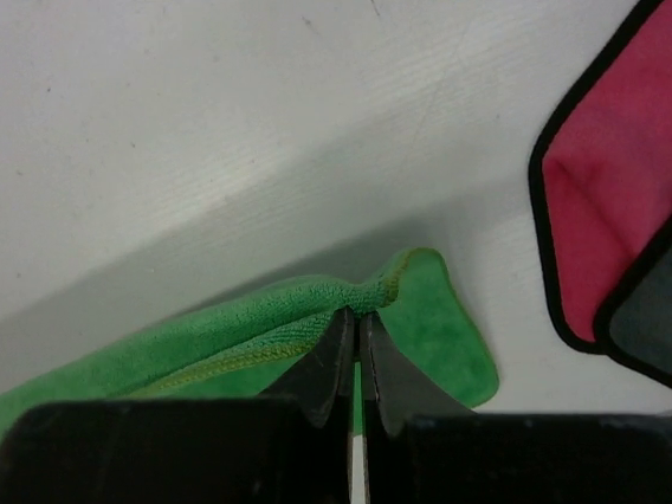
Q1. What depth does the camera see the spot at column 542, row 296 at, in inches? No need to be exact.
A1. 12

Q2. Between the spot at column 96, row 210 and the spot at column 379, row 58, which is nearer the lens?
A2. spot at column 379, row 58

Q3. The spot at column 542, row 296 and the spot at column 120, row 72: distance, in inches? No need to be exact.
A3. 13

